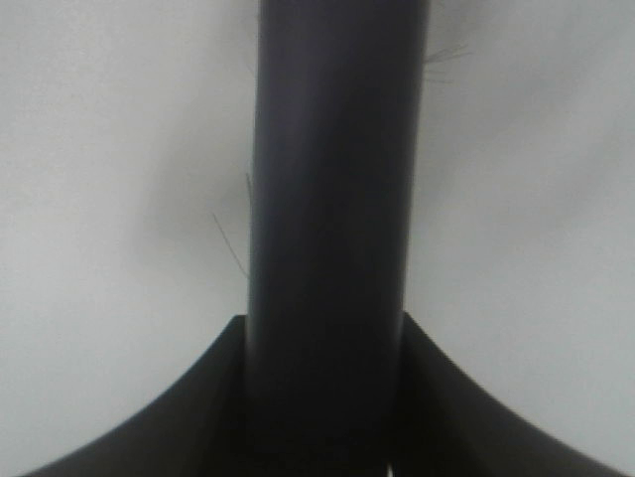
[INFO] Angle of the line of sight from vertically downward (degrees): 25
